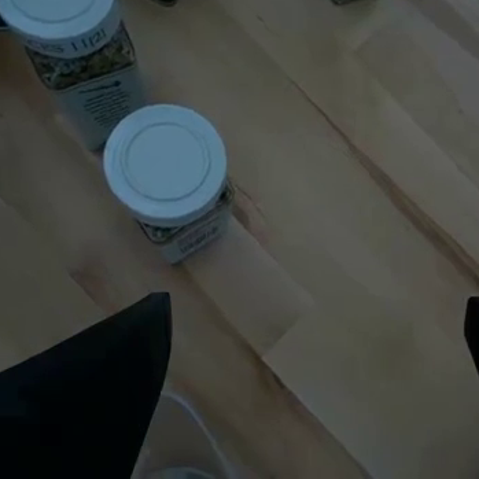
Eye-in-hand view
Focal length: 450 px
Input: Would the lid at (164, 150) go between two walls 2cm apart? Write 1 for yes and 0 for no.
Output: 0
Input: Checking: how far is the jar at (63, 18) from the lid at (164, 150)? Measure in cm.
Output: 6.4
